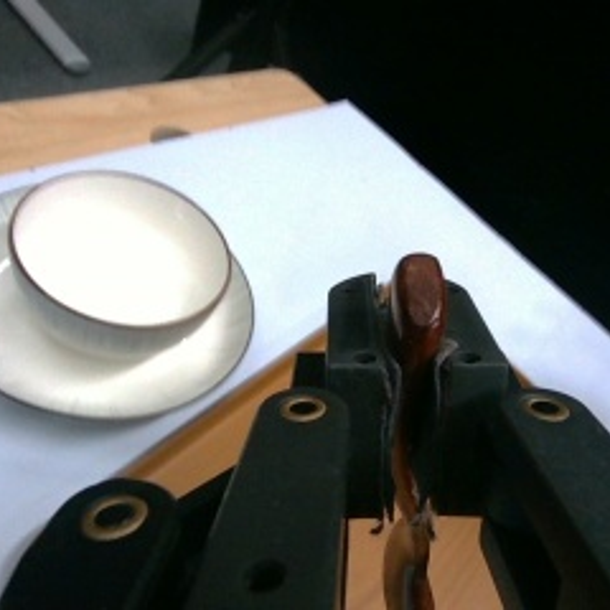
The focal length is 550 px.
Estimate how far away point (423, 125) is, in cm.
126.4
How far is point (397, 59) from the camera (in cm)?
125.5
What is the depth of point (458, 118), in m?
1.206
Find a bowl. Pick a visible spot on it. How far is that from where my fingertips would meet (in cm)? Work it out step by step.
Where the fingertips would meet: pixel (390, 337), depth ~ 11.2 cm
Bowl: pixel (120, 257), depth ~ 32.9 cm
Ahead = object depth - fingertip depth = 32.9 - 11.2 = 21.7 cm
Right of the fingertips ~ -14.1 cm
Down from the fingertips ~ -3.4 cm
Straight-line distance = sqrt(ahead**2 + right**2 + down**2) = sqrt(21.7**2 + (-14.1)**2 + (-3.4)**2) = 26.1 cm
